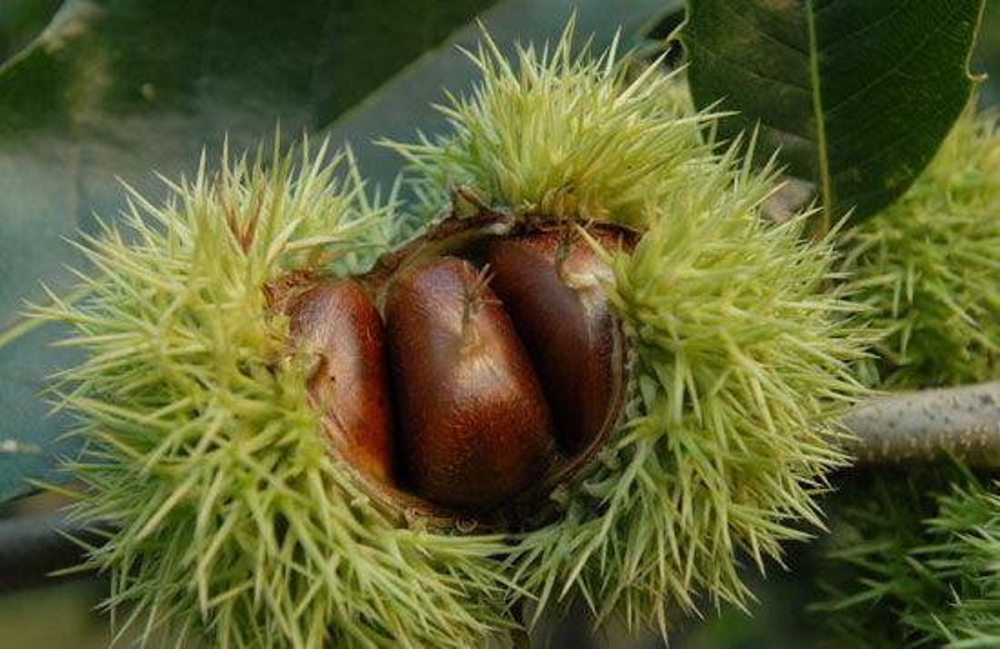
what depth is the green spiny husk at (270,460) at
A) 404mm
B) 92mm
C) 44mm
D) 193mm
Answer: D) 193mm
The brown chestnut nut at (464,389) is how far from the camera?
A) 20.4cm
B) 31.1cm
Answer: A) 20.4cm
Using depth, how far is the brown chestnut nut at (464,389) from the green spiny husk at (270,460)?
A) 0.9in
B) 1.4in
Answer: A) 0.9in
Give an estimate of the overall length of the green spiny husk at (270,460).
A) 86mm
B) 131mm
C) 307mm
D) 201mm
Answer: A) 86mm
